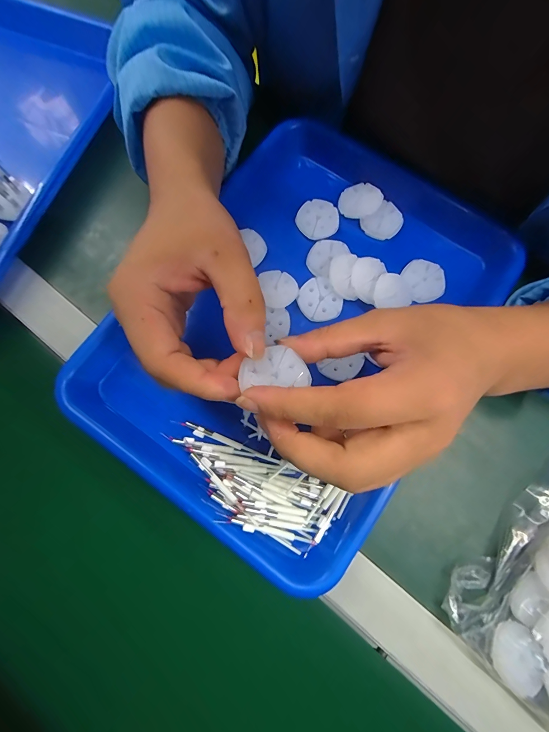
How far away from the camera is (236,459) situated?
0.247 metres

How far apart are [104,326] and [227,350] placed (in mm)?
102

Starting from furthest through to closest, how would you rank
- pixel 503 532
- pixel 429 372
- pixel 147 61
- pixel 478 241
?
pixel 478 241, pixel 503 532, pixel 147 61, pixel 429 372

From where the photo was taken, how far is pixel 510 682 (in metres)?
0.208

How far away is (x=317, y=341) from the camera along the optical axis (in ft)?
0.607

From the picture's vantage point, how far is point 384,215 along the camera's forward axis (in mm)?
296

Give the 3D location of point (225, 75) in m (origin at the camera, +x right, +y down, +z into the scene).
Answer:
(-0.037, -0.217, 0.242)

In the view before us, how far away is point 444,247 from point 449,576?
276 mm

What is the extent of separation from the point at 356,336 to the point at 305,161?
0.217 metres

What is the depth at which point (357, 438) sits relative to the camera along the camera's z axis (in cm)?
15.5

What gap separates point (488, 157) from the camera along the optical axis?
0.893ft

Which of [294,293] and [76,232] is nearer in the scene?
[294,293]

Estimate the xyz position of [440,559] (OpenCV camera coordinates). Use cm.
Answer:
(12.6, 14.7, 24.6)

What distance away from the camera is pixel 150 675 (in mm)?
386

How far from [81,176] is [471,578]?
0.481 m

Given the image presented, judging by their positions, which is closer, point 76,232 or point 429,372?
point 429,372

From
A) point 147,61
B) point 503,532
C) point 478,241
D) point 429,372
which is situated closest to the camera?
point 429,372

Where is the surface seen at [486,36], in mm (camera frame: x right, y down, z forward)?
(161, -251, 246)

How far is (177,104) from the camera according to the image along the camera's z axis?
22.6cm

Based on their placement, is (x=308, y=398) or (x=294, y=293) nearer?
(x=308, y=398)

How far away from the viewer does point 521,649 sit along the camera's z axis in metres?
0.216

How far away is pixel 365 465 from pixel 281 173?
0.905ft

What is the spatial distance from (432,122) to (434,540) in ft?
1.145
